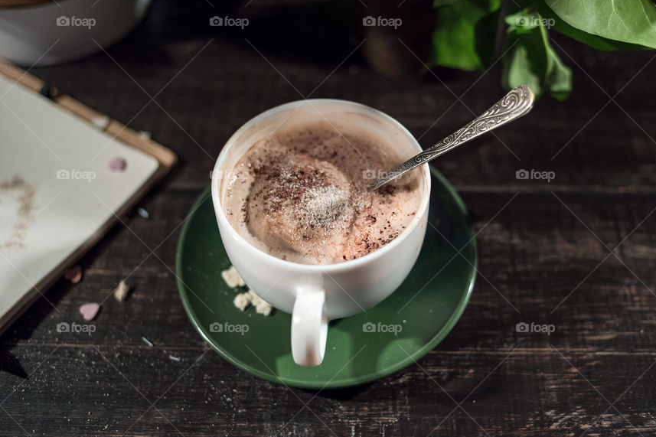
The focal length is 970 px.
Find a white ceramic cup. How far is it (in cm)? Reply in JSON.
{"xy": [334, 278], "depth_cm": 40.9}
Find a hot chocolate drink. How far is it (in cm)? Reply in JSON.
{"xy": [319, 196], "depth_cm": 44.7}
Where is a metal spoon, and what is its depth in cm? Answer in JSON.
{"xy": [469, 132], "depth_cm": 42.6}
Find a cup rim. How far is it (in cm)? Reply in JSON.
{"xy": [318, 266], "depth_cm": 40.4}
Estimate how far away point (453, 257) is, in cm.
48.2
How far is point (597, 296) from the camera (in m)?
0.495
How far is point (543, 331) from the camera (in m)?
0.484
